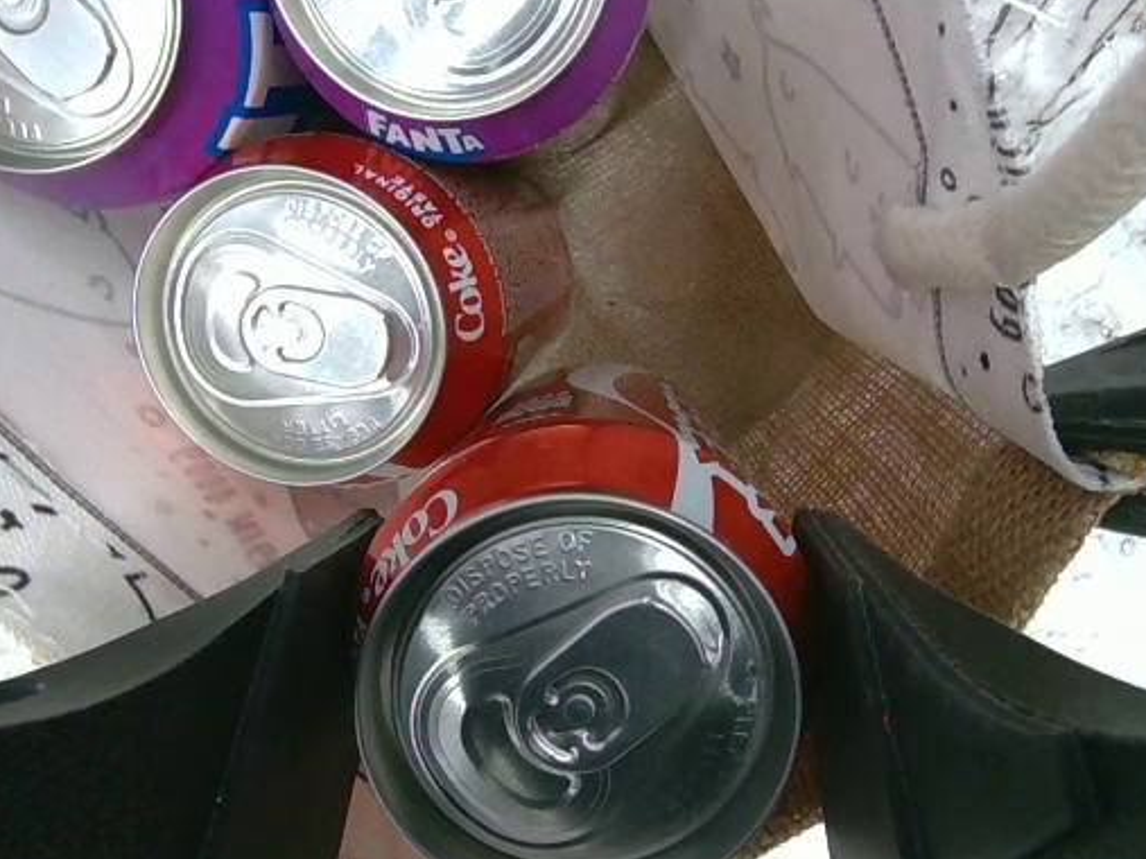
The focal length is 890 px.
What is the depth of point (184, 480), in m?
0.157
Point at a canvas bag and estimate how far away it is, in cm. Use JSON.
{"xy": [37, 426], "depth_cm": 13.9}
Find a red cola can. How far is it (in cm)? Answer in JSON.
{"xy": [579, 670], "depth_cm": 10.4}
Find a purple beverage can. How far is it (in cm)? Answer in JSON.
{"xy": [464, 3], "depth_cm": 13.6}
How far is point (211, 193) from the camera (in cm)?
14.2
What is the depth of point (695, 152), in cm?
24.9
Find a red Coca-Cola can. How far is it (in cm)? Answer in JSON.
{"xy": [344, 297], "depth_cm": 14.5}
